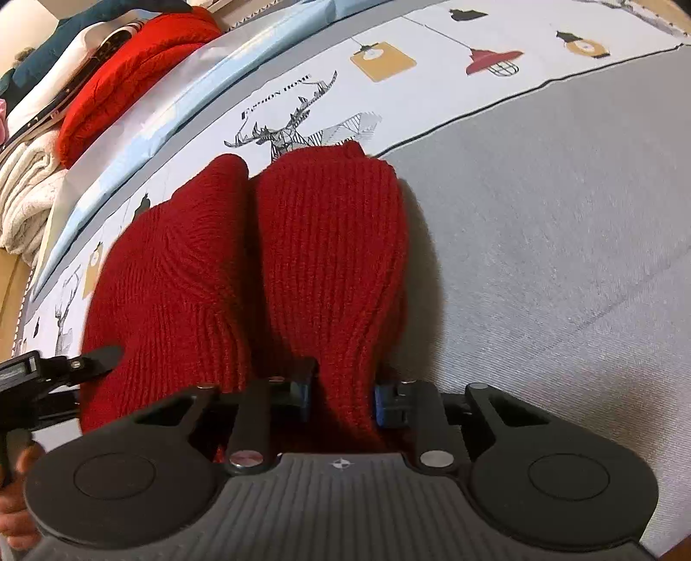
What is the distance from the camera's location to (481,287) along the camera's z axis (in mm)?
182

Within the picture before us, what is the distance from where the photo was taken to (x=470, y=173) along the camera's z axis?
216mm

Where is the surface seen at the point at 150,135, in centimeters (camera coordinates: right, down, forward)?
(-45.3, -36.1, 60.2)

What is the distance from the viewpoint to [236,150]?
38.3cm

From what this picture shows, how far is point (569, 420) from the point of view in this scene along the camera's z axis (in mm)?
129

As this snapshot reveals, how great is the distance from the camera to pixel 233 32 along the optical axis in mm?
565

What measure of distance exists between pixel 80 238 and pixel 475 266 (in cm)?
88.7

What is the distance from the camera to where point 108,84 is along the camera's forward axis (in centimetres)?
50.7

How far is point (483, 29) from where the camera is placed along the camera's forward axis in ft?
0.94

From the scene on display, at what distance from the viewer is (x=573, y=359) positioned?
0.14m

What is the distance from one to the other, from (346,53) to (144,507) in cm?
51.6

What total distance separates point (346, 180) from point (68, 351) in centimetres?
59.3

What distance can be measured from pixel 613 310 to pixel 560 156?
0.12 meters

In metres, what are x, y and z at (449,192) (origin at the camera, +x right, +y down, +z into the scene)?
(0.076, -0.069, 0.217)

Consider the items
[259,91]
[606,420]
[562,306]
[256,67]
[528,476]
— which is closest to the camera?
[528,476]

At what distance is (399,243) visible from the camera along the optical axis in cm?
15.1

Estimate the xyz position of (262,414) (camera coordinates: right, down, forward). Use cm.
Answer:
(-2.0, 3.2, 7.6)

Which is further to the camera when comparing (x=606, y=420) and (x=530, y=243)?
(x=530, y=243)

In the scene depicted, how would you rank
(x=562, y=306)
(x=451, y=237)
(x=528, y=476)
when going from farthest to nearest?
(x=451, y=237) → (x=562, y=306) → (x=528, y=476)

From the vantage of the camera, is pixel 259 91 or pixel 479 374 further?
pixel 259 91

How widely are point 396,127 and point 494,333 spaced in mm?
205

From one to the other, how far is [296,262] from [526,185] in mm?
165
